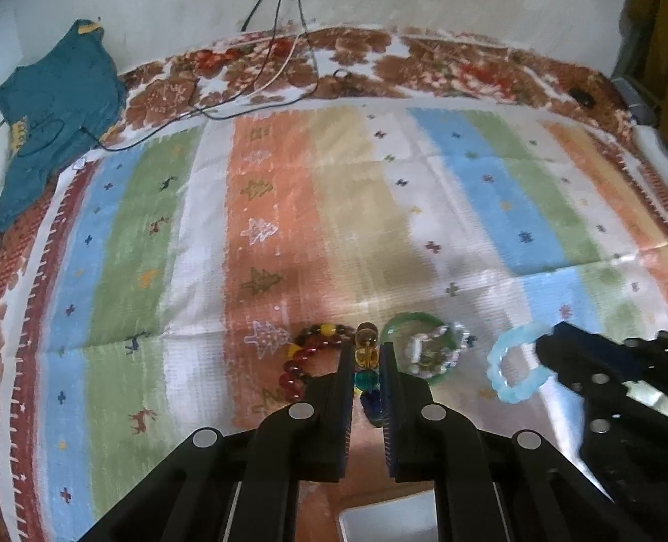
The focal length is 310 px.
the spot at pixel [302, 354] distance from viewpoint (meters)	0.27
the spot at pixel [210, 269] distance from viewpoint (meters)	0.32
the spot at pixel [231, 443] distance from viewpoint (meters)	0.07
the spot at pixel [132, 296] distance from viewpoint (meters)	0.30
the spot at pixel [579, 126] distance from viewpoint (meters)	0.56
the spot at pixel [362, 25] distance from viewpoint (meters)	0.64
